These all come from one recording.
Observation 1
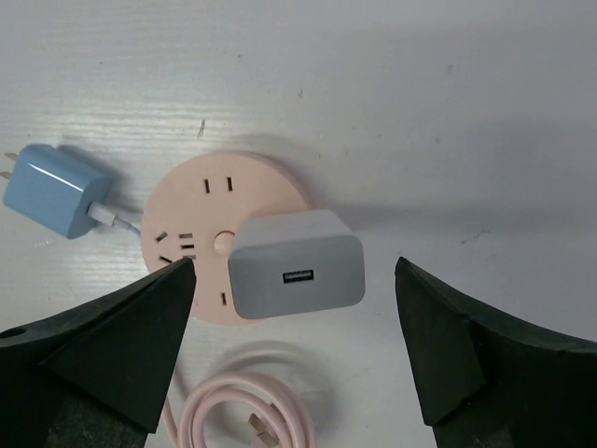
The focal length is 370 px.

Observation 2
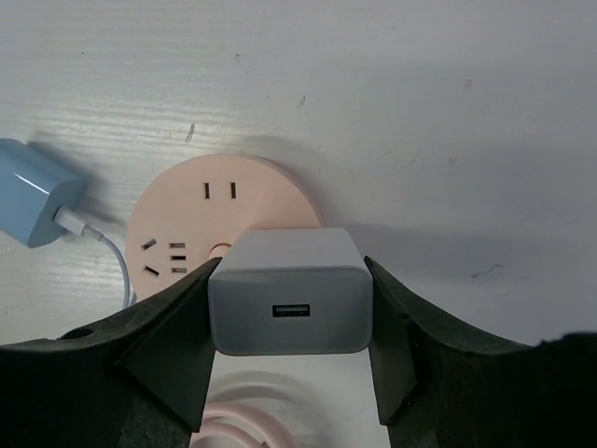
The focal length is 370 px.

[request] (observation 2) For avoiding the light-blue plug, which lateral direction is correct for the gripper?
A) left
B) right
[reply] B
